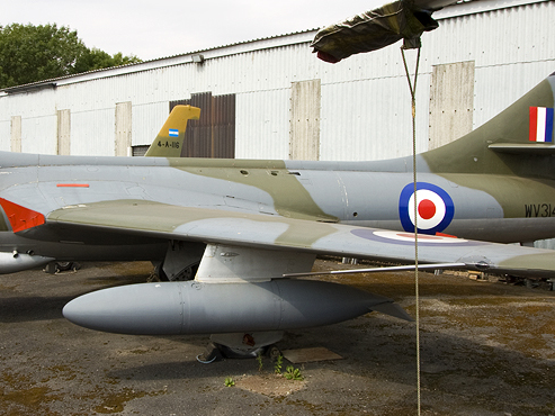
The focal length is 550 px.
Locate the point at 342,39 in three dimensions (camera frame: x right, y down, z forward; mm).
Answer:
(373, -1016, 3429)

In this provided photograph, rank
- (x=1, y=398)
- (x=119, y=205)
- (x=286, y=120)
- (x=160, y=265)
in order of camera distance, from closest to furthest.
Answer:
(x=1, y=398), (x=119, y=205), (x=160, y=265), (x=286, y=120)

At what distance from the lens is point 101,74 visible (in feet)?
67.2

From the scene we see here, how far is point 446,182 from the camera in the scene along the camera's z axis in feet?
30.9

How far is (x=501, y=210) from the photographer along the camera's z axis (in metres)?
9.48

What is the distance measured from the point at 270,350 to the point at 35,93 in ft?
68.3

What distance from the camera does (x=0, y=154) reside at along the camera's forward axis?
25.8 feet

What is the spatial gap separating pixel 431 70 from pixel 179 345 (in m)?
9.83

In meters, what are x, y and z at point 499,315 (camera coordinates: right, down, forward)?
(3.57, 1.78, 9.62)

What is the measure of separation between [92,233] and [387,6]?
554cm

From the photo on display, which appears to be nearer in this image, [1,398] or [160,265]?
[1,398]

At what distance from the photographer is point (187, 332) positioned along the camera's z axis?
5646 mm

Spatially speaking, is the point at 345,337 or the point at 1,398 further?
the point at 345,337

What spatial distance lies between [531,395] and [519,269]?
2.64 meters

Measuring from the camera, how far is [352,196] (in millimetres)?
8997

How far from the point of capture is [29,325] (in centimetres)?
772

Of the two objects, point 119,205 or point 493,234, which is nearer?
point 119,205

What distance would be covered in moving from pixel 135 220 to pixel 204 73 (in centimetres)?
1231

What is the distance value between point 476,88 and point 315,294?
9.07 metres

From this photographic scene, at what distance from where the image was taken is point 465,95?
13532 millimetres

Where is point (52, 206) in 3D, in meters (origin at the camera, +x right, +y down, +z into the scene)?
(-2.97, -0.02, 6.87)

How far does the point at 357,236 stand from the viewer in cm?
538

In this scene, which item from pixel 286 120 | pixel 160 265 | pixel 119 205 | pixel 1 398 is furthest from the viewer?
pixel 286 120
